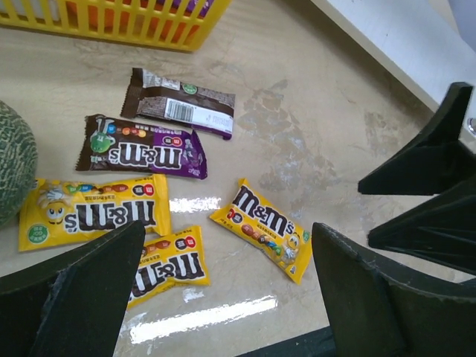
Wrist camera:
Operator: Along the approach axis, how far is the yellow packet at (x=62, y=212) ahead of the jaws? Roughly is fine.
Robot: 68 millimetres.
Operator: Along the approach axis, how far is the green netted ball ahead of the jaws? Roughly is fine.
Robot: 63 millimetres.
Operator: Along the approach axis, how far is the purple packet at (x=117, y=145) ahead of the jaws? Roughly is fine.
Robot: 140 millimetres.
